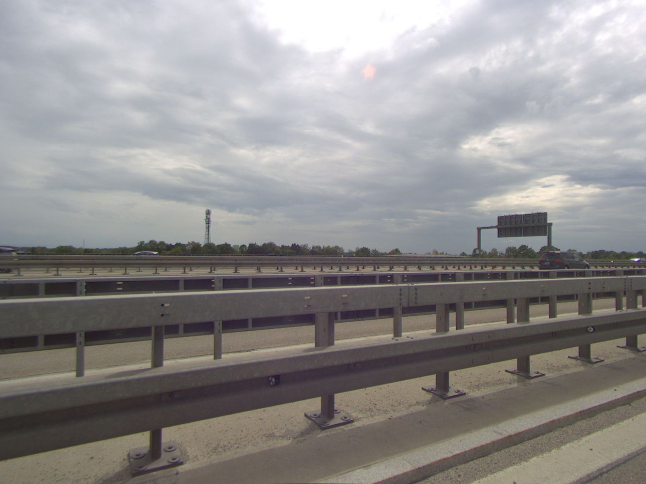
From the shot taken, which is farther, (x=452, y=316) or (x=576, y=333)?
(x=452, y=316)

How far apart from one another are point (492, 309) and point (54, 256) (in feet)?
65.0

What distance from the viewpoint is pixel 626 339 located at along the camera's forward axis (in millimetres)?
5954

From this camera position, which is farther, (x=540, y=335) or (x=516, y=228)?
(x=516, y=228)

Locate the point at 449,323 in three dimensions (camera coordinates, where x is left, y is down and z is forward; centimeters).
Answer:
(-241, 150, 760)

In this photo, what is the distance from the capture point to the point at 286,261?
74.1 feet

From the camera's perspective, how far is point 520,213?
75.3 meters

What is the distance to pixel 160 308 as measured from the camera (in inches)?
354

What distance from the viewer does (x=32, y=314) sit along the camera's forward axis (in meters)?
8.13

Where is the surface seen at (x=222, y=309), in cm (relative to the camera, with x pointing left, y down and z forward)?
(227, 148, 897)

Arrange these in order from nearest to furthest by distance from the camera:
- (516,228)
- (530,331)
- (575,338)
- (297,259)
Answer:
(530,331), (575,338), (297,259), (516,228)

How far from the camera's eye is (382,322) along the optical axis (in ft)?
26.4

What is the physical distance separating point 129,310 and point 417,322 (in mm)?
6303

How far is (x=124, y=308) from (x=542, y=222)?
76.8m

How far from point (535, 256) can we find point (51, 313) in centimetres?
2848

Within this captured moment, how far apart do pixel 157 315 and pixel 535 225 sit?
77.1m

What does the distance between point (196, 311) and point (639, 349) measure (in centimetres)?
795

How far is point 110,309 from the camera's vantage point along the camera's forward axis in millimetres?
8821

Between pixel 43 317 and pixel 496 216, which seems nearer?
pixel 43 317

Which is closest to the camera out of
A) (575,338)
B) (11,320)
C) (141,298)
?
(141,298)

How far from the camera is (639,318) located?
5.29 m

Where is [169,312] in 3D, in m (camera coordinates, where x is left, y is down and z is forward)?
(3.33, 1.47, 8.60)

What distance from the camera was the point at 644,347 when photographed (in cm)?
572
